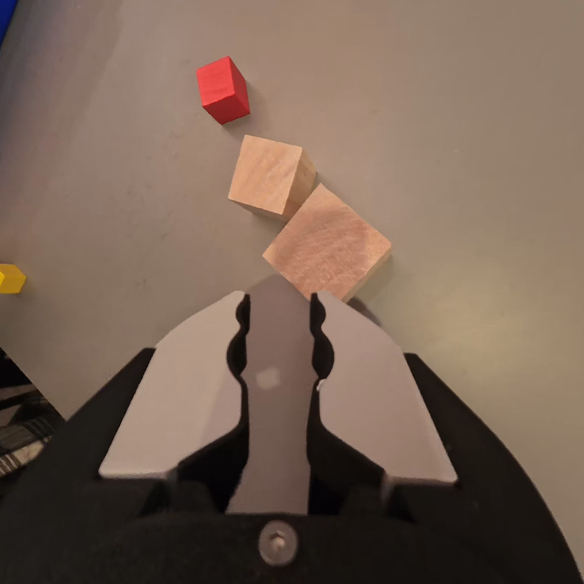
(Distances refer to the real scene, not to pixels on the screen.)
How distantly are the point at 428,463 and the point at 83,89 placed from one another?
0.37 metres

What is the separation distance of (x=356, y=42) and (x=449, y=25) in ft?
0.17

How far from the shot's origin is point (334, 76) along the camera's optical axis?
0.23 metres

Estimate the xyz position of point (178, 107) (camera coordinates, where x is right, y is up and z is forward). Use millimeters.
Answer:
(-88, 141, 261)

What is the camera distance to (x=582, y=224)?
0.618 feet

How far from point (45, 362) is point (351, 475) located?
1.151ft

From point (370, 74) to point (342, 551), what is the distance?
0.25 metres

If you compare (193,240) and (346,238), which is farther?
(193,240)

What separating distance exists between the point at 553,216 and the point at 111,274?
319 millimetres

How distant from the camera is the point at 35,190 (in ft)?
1.00

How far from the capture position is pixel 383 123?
21.8cm

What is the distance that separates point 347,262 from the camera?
174 mm

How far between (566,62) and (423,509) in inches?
9.64

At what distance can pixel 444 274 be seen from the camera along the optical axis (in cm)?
20.8

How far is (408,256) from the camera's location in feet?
0.70

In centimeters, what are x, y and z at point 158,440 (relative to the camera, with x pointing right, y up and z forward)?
(-2.8, -3.1, 6.5)

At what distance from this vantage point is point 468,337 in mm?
203

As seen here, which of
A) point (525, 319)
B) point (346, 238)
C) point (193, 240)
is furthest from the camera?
point (193, 240)

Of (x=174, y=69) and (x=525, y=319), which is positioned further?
(x=174, y=69)

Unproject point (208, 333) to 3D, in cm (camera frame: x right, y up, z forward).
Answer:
(-2.6, -1.3, 9.9)

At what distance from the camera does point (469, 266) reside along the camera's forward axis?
0.20 meters

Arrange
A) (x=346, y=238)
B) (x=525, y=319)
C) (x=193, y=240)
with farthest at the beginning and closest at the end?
(x=193, y=240) → (x=525, y=319) → (x=346, y=238)
